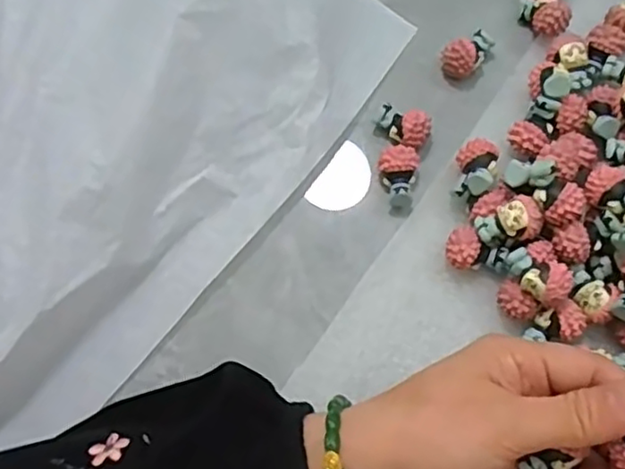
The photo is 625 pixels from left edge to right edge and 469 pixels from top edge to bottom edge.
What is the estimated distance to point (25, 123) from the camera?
1.072ft

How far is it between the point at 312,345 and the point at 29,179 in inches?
6.05

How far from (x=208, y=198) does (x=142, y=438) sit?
0.402ft

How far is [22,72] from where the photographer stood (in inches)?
13.20

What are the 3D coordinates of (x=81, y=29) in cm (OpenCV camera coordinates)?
(-11.7, -10.4, 34.4)

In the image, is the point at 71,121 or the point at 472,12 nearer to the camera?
the point at 71,121

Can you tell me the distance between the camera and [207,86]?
33.1 cm

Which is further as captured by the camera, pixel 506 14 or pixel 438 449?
pixel 506 14

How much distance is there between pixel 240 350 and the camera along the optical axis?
1.059 feet

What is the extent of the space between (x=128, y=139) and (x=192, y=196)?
0.041 m

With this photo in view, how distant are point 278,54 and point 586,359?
0.205 meters

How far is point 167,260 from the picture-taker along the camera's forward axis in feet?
1.097

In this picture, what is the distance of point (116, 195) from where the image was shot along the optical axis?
313mm

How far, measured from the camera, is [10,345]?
0.974 ft

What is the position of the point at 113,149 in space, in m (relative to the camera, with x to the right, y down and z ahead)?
(-0.093, -0.040, 0.316)

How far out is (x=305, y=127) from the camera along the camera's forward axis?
13.19 inches

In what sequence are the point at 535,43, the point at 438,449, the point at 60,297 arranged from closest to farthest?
1. the point at 438,449
2. the point at 60,297
3. the point at 535,43

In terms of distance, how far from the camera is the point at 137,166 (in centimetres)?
31.7

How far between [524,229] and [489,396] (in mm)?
95

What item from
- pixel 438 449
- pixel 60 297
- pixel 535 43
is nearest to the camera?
pixel 438 449

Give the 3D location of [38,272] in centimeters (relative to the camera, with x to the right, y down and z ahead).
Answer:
(-12.2, 1.7, 30.3)

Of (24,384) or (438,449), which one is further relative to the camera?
(24,384)

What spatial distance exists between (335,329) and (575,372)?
11.4 cm
